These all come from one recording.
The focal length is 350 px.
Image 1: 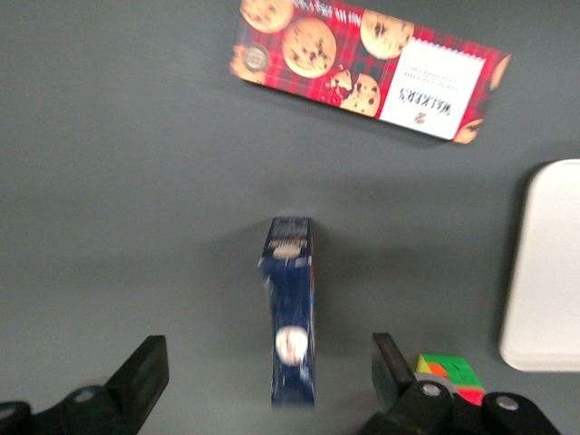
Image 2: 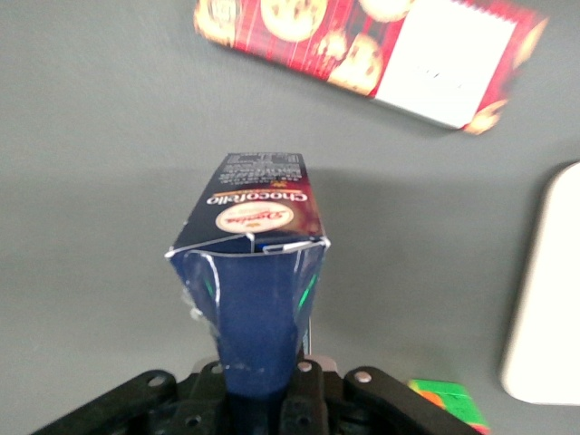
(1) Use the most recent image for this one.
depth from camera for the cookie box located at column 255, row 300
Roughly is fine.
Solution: ~9 cm
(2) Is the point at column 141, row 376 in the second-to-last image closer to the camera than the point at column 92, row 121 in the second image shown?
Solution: yes
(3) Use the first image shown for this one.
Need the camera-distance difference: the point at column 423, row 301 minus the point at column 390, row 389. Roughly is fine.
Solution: ~23 cm
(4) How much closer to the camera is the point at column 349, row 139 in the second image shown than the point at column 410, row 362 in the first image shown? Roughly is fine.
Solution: 11 cm
